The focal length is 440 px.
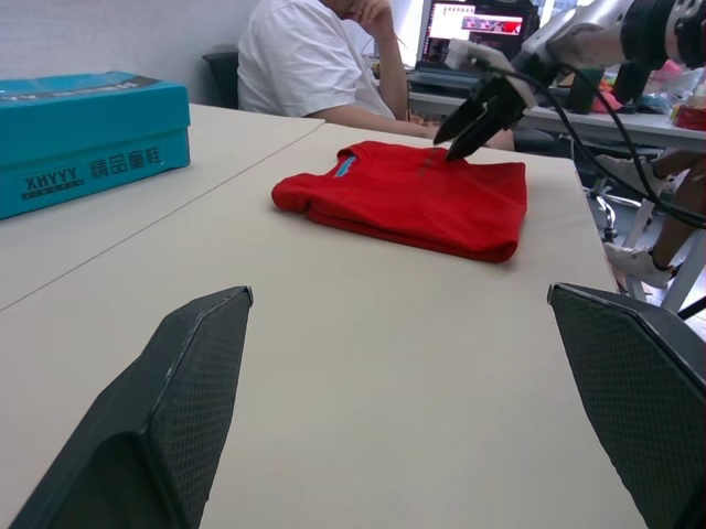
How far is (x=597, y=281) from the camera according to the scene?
14.17 inches

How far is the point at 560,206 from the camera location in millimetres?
493

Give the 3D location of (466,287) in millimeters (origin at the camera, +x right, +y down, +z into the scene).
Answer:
(88, 18, 336)

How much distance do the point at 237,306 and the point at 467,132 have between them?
0.467 meters

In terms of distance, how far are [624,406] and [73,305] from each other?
0.307 metres

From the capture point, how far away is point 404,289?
1.066 ft

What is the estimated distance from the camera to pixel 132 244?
355mm

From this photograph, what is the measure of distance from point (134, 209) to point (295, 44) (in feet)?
2.115

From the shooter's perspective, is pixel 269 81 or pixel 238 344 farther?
pixel 269 81

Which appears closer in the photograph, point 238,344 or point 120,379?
point 120,379

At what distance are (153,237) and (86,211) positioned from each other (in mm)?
84

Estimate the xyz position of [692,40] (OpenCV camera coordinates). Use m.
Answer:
(0.280, -0.184, 0.352)

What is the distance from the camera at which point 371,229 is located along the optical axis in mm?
394

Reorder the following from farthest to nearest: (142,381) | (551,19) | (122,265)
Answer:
(551,19)
(122,265)
(142,381)

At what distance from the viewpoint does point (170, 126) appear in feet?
1.535

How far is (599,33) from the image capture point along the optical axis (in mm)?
402

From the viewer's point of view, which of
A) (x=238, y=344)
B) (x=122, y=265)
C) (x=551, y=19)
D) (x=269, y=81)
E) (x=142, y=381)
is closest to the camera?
(x=142, y=381)

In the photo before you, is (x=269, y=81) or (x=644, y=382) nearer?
(x=644, y=382)

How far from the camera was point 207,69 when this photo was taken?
0.922 meters

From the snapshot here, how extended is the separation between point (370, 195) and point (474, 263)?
0.127 m

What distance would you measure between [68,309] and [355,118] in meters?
0.717

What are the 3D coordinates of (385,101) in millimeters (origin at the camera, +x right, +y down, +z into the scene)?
(84, -398, 1064)

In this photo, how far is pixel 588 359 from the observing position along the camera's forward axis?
8.6cm
